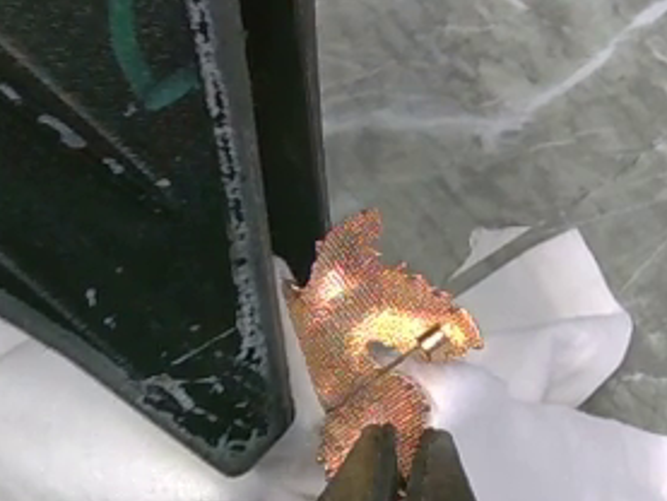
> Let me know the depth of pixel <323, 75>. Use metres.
0.319
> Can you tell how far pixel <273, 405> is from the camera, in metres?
0.128
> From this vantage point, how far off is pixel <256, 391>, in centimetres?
12.7
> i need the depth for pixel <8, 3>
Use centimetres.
11.7
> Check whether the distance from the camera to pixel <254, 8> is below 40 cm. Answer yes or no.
Yes.
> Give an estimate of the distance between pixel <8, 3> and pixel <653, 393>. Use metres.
0.246
